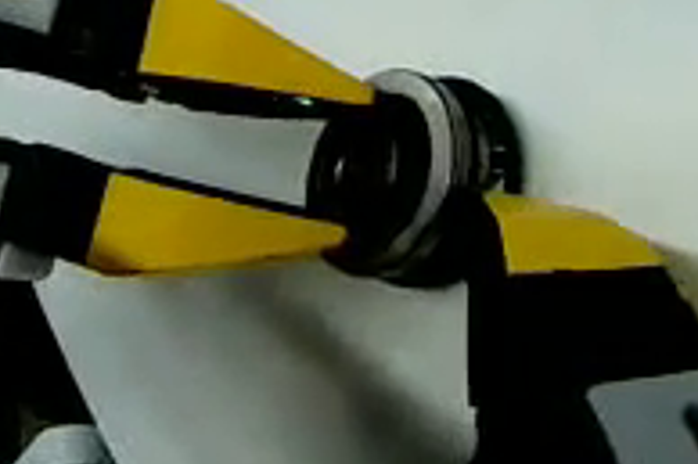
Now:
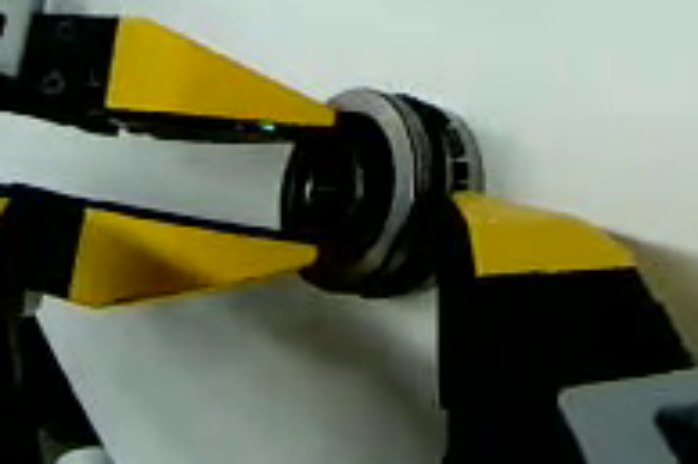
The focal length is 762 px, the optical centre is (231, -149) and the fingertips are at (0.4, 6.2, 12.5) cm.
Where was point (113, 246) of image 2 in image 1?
[134, 213]
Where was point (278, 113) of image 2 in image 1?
[316, 88]
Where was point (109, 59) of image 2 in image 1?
[145, 21]
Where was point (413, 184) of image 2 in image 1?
[450, 170]
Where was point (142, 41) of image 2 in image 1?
[180, 5]
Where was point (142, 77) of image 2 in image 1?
[178, 42]
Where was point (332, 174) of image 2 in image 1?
[365, 155]
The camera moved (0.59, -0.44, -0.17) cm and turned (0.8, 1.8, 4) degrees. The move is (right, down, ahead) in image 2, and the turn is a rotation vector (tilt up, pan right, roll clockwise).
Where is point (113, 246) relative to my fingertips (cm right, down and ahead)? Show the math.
Match in image 1: (134, 213)
Lens distortion: too large to triangulate
Depth by eye ≈ 13.2 cm
Right of the camera ≈ -2.3 cm
Down from the camera ≈ 7.6 cm
From the fingertips = (right, down, depth) - fingertips = (-2.3, 7.6, 13.2) - (0.4, 6.2, 12.5) = (-2.7, 1.4, 0.7) cm
If I closed now, would that point be between the fingertips? maybe
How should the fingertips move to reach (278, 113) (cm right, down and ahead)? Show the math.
Match in image 1: (316, 88)
Lens distortion: small
Without the rotation = (316, 88) rotated by (-0.8, -1.8, -4) degrees = (309, 93)
Shift in x = 309 - 278 = 31 px
Pixels from centre = 309 - 231 = 78 px
Depth = (focal length × move right - pixels from centre × move ahead) / shift = (762 × 0.59 - 78 × (-0.17)) / 31 = (449.58 - (-13.26)) / 31 = 462.84 / 31 = 14.9 cm
Right of the camera ≈ 1.0 cm
Down from the camera ≈ 5.3 cm
From the fingertips = (right, down, depth) - fingertips = (1.0, 5.3, 14.9) - (0.4, 6.2, 12.5) = (0.6, -0.9, 2.4) cm
If I closed now, would that point be between the fingertips? no
